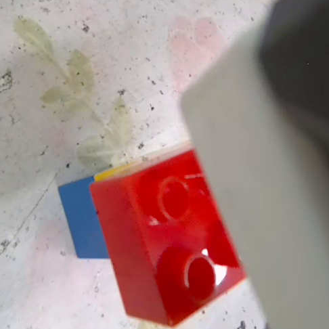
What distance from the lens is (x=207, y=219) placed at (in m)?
0.11

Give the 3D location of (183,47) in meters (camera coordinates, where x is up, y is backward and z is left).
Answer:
(0.068, -0.274, -0.011)

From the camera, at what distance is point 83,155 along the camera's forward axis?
226 mm

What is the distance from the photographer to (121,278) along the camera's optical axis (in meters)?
0.12

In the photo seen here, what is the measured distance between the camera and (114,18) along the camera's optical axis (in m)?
0.25

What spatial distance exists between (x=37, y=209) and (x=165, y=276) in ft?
0.39

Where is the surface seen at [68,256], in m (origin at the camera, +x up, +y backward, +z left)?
(-0.037, -0.216, 0.044)

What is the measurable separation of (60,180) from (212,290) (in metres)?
0.12

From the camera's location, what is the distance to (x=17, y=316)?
0.656ft

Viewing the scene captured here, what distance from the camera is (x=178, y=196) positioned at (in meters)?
0.11

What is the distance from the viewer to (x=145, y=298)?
0.375 feet

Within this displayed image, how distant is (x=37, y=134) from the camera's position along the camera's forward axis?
21.5cm

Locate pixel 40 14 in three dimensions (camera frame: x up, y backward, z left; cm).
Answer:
(7.3, -22.3, 6.4)

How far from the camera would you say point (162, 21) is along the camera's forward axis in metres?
0.27
